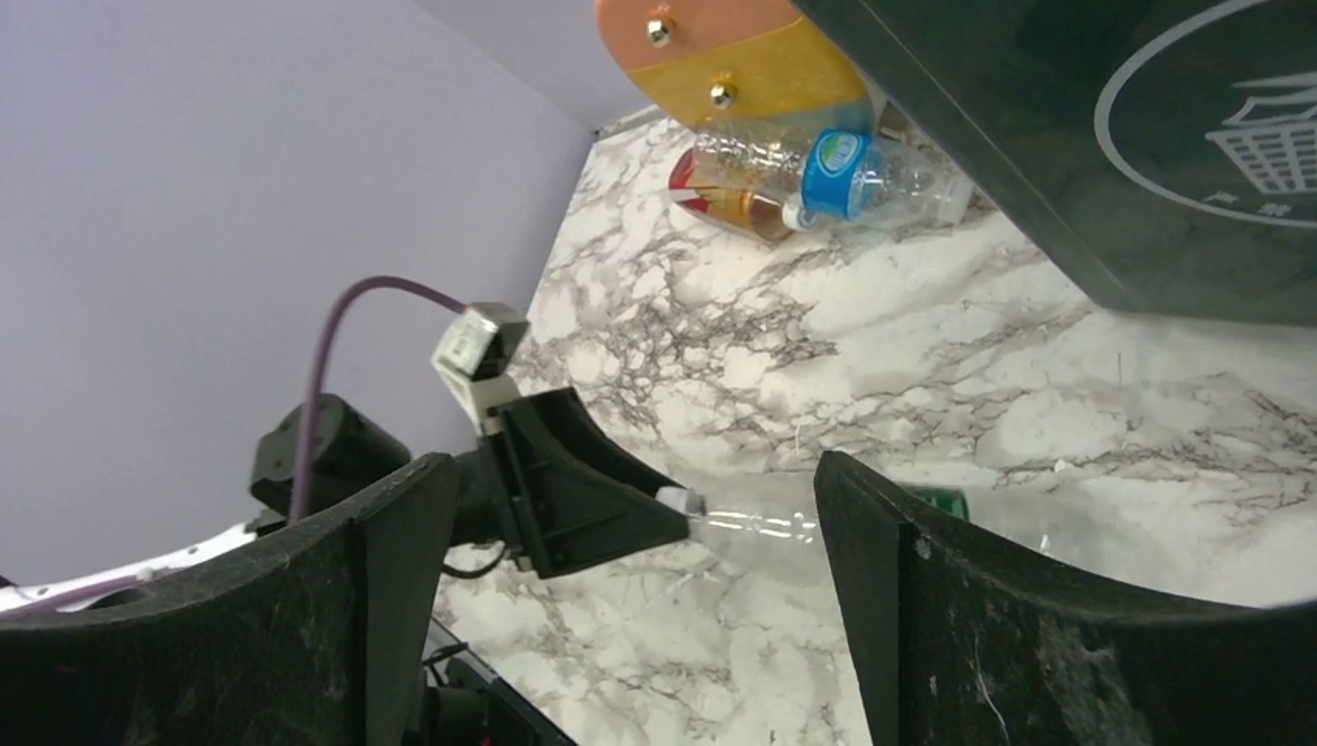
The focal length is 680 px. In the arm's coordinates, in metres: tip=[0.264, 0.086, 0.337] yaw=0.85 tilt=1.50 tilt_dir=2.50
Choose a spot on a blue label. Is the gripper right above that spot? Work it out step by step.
Blue label: pixel (830, 190)
Where the gripper would land: (1100, 658)
Error right in the image: about -0.054 m
Error up in the image: about 0.331 m
Image right, in the arm's axes = (cos(yaw), sin(yaw)) = (cos(0.85), sin(0.85)) = (0.660, 0.751)
Image up, in the arm's axes = (-sin(yaw), cos(yaw)) = (-0.751, 0.660)
Move = error right * image right + error up * image up = -0.054 * (0.660, 0.751) + 0.331 * (-0.751, 0.660) = (-0.284, 0.178) m
Target = tip + move = (0.264, 0.086) + (-0.284, 0.178) = (-0.020, 0.264) m
Length of the move = sqrt((-0.284)^2 + 0.178^2) = 0.335 m
Lined up (within 0.02 m)? 0.335 >= 0.02, so no
